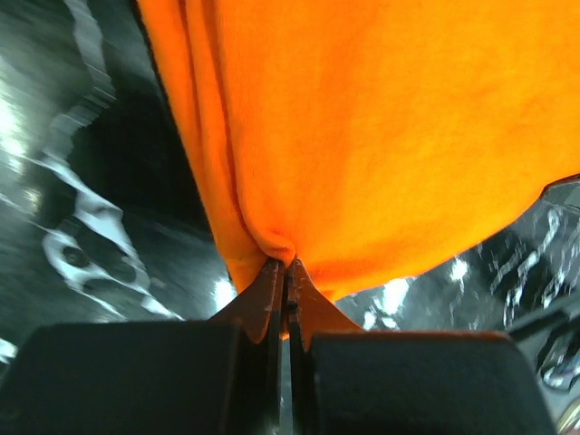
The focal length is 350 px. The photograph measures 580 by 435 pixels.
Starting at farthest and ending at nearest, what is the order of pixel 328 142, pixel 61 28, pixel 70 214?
pixel 328 142 > pixel 70 214 > pixel 61 28

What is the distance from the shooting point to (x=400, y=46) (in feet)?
0.443

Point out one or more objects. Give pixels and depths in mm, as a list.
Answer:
- orange cloth (381, 136): 150 mm

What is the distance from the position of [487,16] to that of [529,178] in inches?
4.14

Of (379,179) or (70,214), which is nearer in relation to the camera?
(70,214)

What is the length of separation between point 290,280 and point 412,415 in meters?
0.087

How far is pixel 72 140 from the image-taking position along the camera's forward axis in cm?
10.4

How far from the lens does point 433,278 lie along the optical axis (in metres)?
0.229

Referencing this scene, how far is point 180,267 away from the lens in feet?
0.463

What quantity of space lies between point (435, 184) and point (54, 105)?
0.525 feet

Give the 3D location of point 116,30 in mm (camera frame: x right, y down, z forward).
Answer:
(-48, -53, 96)

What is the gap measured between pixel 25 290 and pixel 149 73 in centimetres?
8.4

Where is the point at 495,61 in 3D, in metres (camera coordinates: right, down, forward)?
(0.094, -0.073, 0.161)

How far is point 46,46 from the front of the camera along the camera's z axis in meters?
0.092

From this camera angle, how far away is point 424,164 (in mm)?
168

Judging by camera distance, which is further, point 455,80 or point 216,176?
point 455,80

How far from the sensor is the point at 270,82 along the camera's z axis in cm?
12.1

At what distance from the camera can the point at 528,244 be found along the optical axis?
0.267 meters
